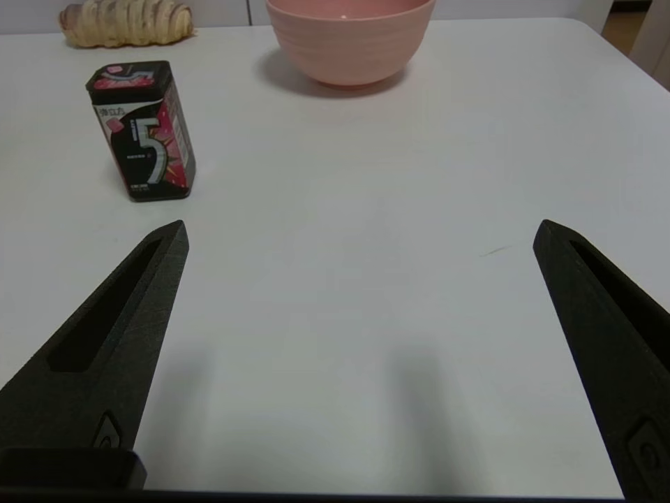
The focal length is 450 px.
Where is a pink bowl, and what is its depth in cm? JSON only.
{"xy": [349, 39], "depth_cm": 35.3}
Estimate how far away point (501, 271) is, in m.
0.25
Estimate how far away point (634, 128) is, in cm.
35.6
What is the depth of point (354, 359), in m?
0.21
